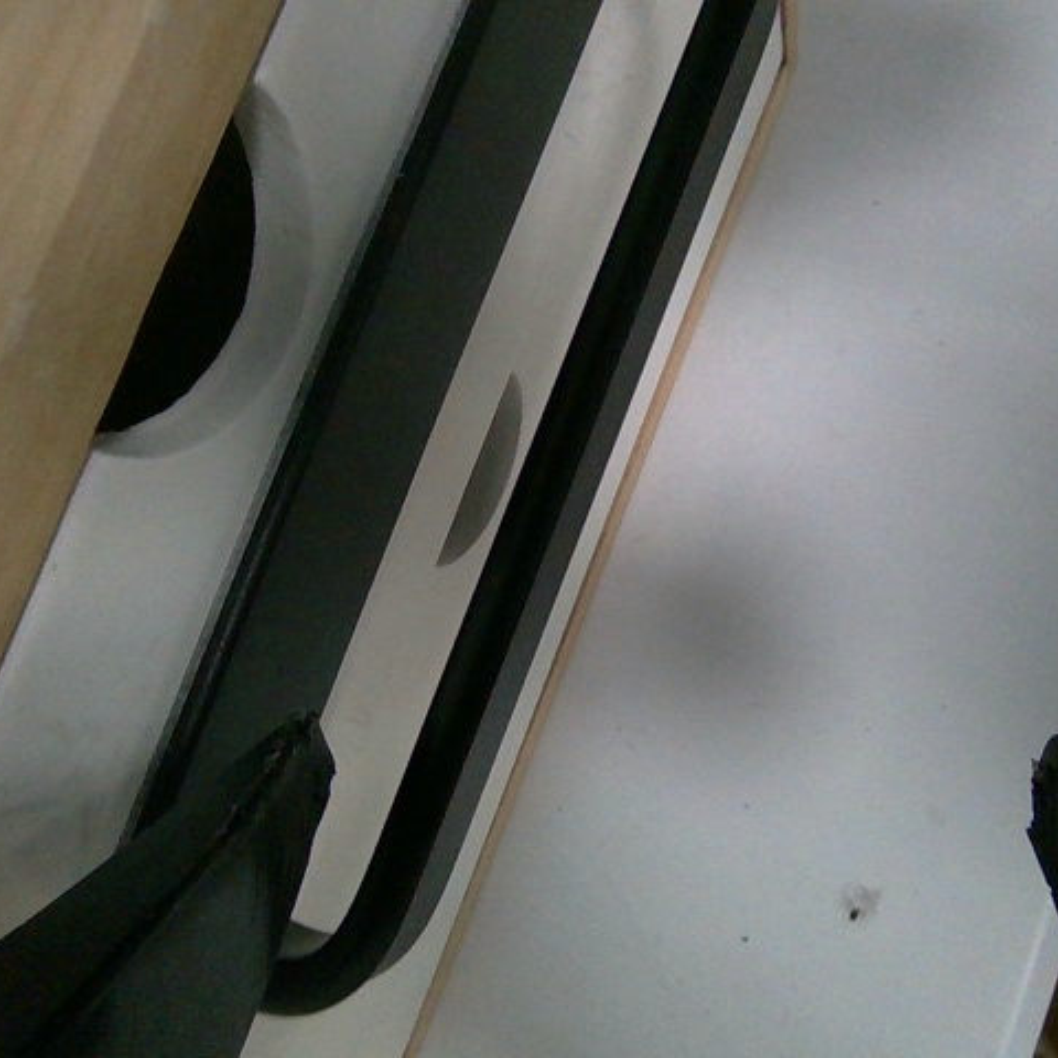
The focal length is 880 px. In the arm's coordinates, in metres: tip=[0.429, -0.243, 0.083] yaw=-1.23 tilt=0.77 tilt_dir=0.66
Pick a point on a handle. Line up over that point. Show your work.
Handle: pixel (391, 375)
Going straight down, the gripper lands at: (770, 723)
Gap right in the picture: about -0.036 m
Gap up in the picture: about 0.046 m
Picture right, in the arm's axes = (cos(yaw), sin(yaw)) = (cos(-1.23), sin(-1.23)) = (0.334, -0.942)
Picture up, in the arm's axes = (-sin(yaw), cos(yaw)) = (0.942, 0.334)
Move = gap right * picture right + gap up * picture up = -0.036 * (0.334, -0.942) + 0.046 * (0.942, 0.334) = (0.031, 0.049) m
New position = tip + move = (0.429, -0.243) + (0.031, 0.049) = (0.460, -0.194) m
Length of the move = sqrt(0.031^2 + 0.049^2) = 0.058 m
Lined up already (within 0.02 m)? 0.058 >= 0.02, so no
